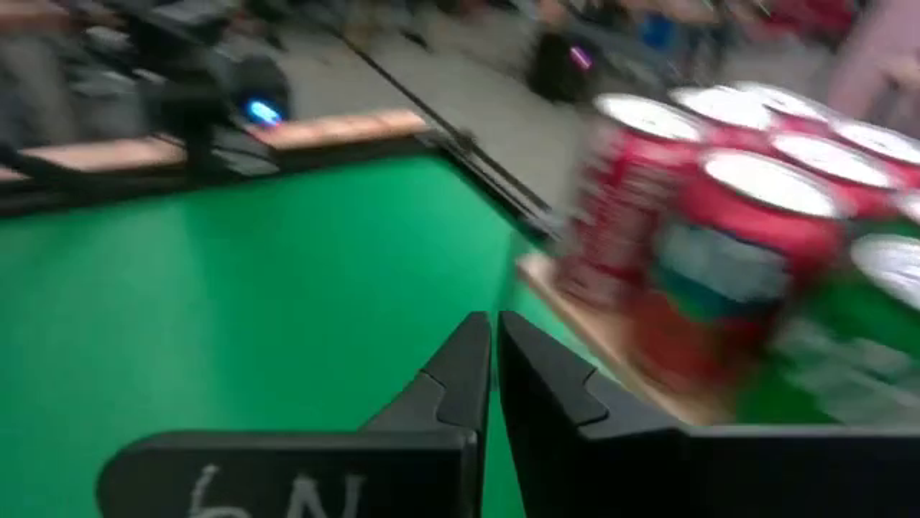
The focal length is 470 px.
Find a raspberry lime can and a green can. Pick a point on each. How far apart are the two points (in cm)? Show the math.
Raspberry lime can: at (749, 242), depth ≈ 19.6 cm
Green can: at (838, 376), depth ≈ 16.0 cm
Gap in the image plane ≈ 4.8 cm
Depth gap = 19.6 − 16.0 = 3.6 cm
Distance = √(gap in the image plane² + depth gap²) = √(4.8² + 3.6²) = 6.0 cm
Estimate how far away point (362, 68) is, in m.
3.646
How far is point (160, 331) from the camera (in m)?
0.430
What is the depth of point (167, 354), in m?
0.411
